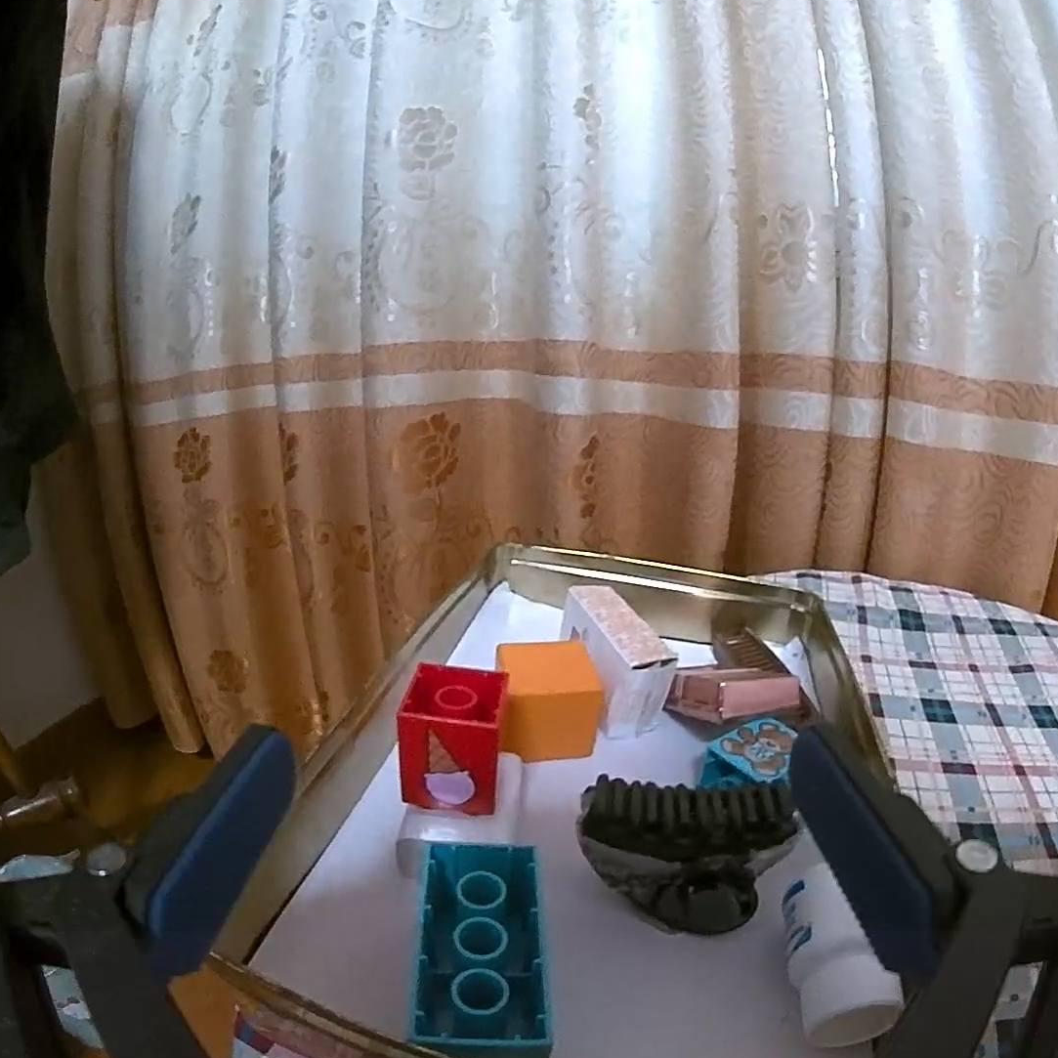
Now determine: the teal bear block at (752, 752) or the teal brick, which is farther from the camera?
The teal bear block.
How far should the jaws open to grab the red block at (450, 740)? (Unit: millimeters)
32 mm.
Roughly how far is the gold metal tray at (834, 662) from the black brush at (689, 853) in the actual scene? (Unit: millimeters)
147 mm.
I want the one farther from the camera, the black brush or the white bottle.
The black brush.
